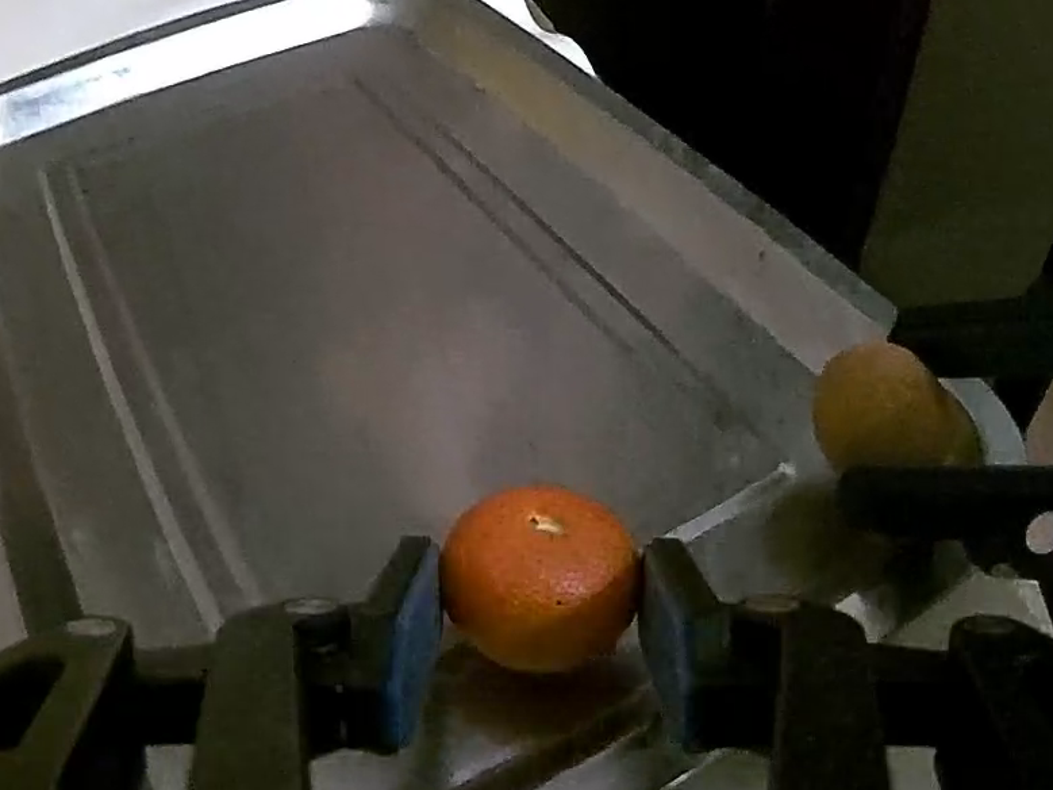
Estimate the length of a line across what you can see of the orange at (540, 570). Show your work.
Physical span ≈ 3.1 cm
Opposite edges: (540, 486), (540, 672)
Span in pixels = 672 - 486 = 186 px
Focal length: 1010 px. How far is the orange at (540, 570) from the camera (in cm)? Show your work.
Distance = focal length · physical span / span in pixels = 1010 · 3.1 / 186 = 16.8 cm
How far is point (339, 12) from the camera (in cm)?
35.3
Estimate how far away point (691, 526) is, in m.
0.193
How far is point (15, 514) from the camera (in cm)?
18.2
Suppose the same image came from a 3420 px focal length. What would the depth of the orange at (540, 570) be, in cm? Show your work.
Distance = focal length · physical span / span in pixels = 3420 · 3.1 / 186 = 57.0 cm
